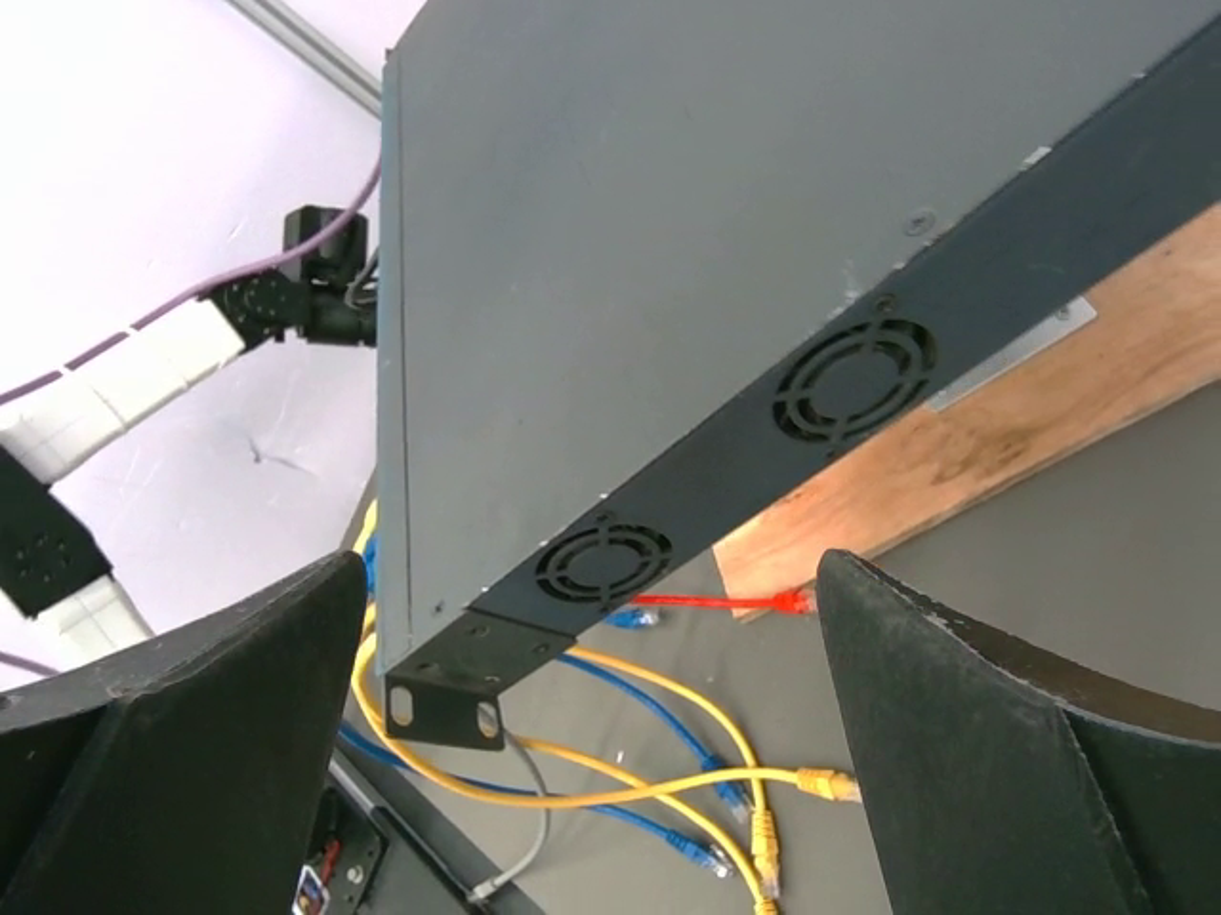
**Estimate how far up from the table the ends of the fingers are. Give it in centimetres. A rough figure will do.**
32 cm.

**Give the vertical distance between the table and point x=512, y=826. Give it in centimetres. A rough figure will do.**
0 cm.

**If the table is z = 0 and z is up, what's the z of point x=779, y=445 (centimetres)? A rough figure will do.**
29 cm.

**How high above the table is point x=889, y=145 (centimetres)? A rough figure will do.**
31 cm.

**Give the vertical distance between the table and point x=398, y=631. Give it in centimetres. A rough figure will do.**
30 cm.

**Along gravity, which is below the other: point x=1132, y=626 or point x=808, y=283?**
Point x=1132, y=626.

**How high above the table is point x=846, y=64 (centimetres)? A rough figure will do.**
31 cm.

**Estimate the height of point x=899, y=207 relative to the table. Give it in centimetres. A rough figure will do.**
31 cm.

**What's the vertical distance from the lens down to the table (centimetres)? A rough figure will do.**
42 cm.

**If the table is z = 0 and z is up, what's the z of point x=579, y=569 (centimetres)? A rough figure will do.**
29 cm.

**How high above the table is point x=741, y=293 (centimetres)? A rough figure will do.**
31 cm.

